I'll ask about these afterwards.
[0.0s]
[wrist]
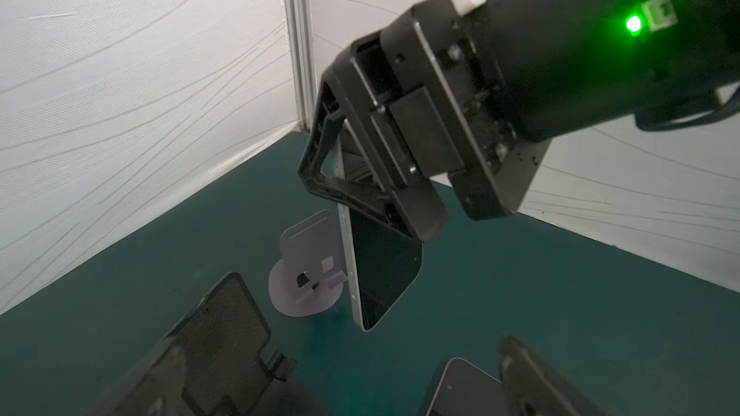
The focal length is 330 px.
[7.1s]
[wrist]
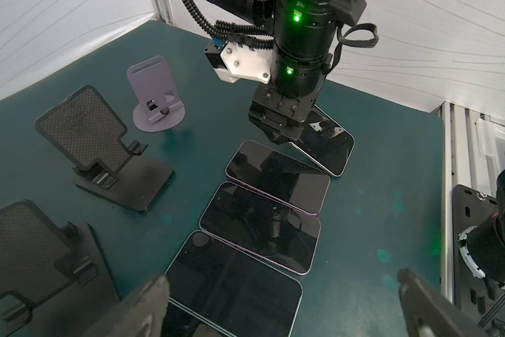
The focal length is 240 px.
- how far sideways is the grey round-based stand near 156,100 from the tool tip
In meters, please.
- left: 0.189 m
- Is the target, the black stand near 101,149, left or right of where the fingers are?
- left
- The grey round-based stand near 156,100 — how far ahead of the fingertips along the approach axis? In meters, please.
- ~0.304 m
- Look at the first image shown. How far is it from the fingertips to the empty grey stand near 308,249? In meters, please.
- ~0.220 m
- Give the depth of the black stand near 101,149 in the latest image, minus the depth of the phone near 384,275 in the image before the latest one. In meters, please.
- 0.086 m
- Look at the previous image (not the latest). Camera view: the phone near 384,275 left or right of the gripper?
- right
